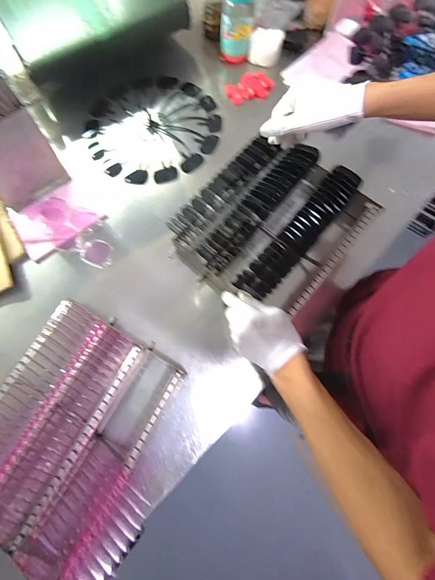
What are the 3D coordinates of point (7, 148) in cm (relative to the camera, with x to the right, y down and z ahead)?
(-38.5, -26.0, 45.1)

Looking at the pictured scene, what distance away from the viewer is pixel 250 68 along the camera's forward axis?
70.8 cm

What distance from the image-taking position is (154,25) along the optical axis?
1.967 ft

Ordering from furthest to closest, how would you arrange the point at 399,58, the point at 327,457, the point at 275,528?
the point at 275,528, the point at 399,58, the point at 327,457

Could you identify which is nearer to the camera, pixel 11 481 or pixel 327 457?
pixel 327 457

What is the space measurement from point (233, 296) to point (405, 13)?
90.1cm

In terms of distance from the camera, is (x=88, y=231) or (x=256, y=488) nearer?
(x=88, y=231)

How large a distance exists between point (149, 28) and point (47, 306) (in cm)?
68.7

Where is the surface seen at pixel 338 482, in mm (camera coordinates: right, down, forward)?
(121, 196, 353)

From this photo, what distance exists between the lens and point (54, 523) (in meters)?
0.41

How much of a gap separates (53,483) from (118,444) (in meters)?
0.10

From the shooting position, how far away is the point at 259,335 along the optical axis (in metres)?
0.44

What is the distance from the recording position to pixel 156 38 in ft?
2.06

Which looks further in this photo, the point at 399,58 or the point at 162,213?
the point at 399,58

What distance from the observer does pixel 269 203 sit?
52.1 cm

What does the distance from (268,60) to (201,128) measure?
0.28 m

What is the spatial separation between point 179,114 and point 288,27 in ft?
1.36

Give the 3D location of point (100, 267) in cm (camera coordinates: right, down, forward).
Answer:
(-23.9, -5.0, 55.2)

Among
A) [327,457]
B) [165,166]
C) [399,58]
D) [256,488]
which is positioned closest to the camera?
[327,457]

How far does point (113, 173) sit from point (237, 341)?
0.46 metres

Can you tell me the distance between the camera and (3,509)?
1.304 feet

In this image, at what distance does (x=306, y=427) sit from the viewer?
0.40 metres

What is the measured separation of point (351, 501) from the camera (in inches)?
13.27
